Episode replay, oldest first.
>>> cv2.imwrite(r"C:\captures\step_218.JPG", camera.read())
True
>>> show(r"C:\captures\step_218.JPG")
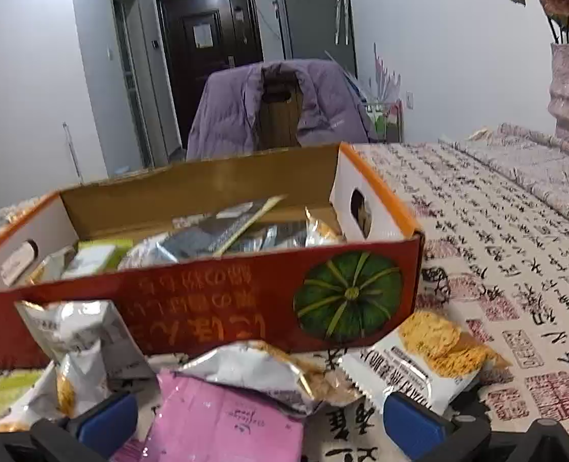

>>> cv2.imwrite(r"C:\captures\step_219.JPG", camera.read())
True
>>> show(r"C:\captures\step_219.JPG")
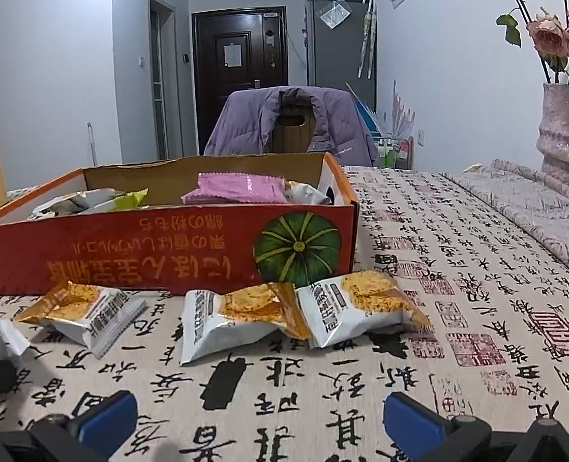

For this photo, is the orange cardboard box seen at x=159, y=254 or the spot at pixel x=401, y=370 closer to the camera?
the spot at pixel x=401, y=370

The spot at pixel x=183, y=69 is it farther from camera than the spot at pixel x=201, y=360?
yes

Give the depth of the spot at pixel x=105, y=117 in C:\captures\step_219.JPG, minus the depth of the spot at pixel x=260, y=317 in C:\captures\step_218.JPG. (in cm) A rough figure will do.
238 cm

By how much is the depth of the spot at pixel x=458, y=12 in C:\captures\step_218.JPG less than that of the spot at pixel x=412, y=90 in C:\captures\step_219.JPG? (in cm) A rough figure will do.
89 cm

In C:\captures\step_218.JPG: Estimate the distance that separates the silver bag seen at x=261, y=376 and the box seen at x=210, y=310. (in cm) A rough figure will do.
6 cm

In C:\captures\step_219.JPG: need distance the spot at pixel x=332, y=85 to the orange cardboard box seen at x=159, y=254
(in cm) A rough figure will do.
299 cm

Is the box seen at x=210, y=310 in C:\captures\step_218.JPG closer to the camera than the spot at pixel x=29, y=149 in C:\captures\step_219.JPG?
yes

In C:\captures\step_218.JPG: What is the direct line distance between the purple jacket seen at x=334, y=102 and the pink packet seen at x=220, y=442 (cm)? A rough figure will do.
116 cm

